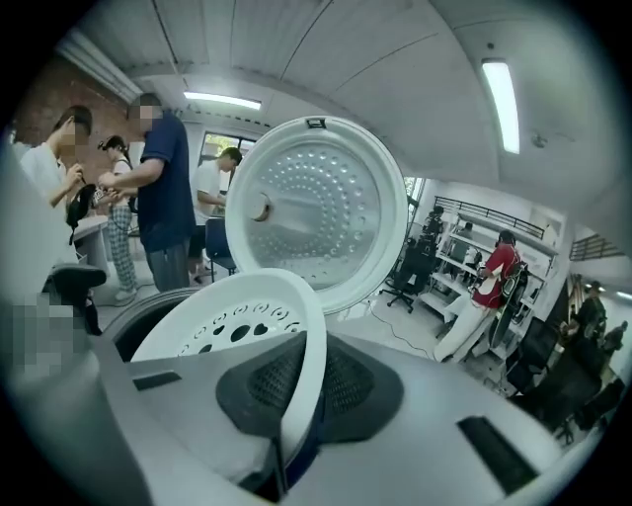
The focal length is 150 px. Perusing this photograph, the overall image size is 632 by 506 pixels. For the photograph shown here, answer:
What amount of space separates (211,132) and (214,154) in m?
0.52

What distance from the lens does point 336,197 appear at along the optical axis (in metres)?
0.17

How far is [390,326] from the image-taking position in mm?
1748

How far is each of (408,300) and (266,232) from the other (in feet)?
9.22

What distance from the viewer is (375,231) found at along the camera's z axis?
159 millimetres

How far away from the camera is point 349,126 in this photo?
0.447ft

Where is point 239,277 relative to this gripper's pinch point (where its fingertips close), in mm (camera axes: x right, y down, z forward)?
(-80, -29, 49)

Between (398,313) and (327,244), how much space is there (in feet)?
7.90

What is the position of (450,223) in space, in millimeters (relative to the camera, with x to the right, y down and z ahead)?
(2466, -597, 2177)

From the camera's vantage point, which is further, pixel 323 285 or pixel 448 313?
pixel 448 313

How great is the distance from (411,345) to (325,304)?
6.460ft

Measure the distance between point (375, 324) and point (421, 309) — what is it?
119.8cm

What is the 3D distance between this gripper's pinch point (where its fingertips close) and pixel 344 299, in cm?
7.9

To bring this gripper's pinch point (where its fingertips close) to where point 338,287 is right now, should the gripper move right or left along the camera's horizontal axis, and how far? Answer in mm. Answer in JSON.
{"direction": "right", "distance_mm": 34}

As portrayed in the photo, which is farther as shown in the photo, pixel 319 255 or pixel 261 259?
pixel 261 259

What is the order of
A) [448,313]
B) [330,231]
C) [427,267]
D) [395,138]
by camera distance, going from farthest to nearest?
[395,138] > [427,267] > [448,313] > [330,231]

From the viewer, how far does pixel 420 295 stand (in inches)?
96.53

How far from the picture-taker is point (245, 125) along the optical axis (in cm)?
250.3

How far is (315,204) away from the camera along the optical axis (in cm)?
18.4

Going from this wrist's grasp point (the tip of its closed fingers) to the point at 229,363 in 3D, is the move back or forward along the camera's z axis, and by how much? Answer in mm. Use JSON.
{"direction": "back", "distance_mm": 48}

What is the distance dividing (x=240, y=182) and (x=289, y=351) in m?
0.25

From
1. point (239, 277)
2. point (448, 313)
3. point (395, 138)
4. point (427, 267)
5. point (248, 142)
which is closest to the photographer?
point (239, 277)

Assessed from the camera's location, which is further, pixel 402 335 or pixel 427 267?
pixel 427 267

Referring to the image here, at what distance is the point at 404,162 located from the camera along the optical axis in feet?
8.96

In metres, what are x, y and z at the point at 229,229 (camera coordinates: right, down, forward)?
(-0.150, -0.045, 0.233)

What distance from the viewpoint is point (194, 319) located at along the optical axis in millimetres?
149

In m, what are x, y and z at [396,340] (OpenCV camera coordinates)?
(0.946, 1.004, 1.518)
